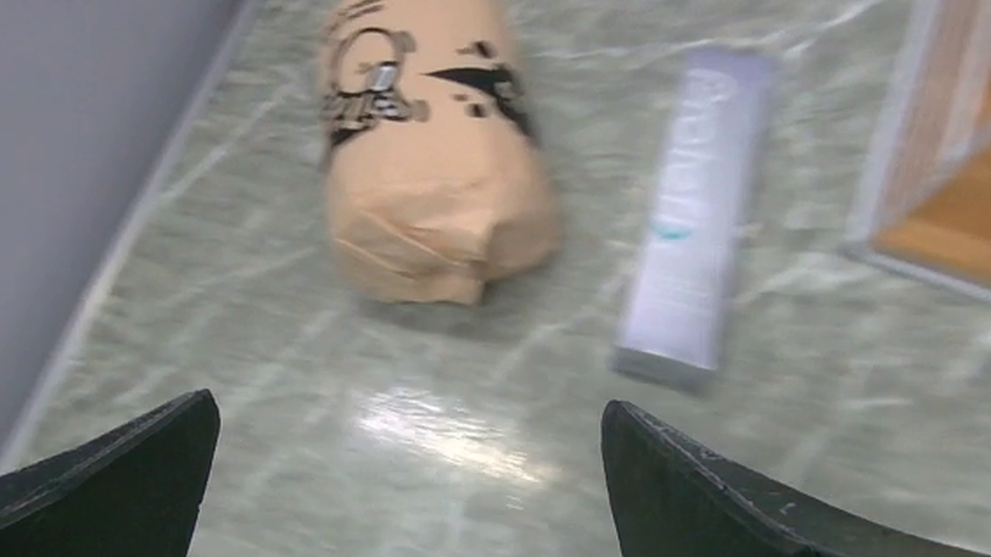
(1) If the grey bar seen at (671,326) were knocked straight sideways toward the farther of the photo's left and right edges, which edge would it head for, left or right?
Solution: Left.
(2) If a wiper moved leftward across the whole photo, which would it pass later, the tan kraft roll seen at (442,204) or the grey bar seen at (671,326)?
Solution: The tan kraft roll.
